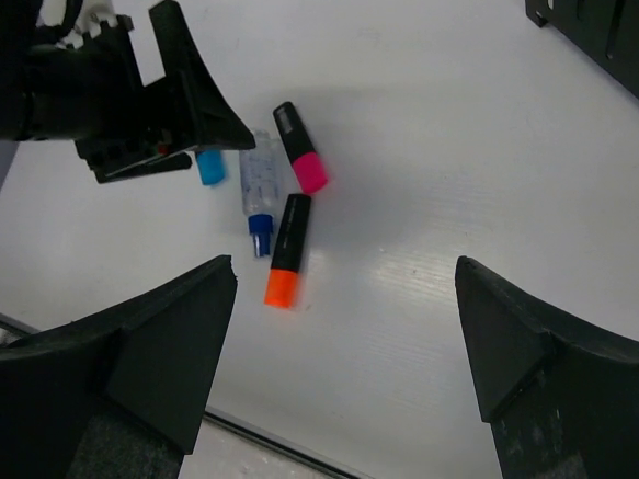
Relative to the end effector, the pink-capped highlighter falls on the left.
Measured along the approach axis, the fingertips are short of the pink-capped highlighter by 20.6 centimetres.
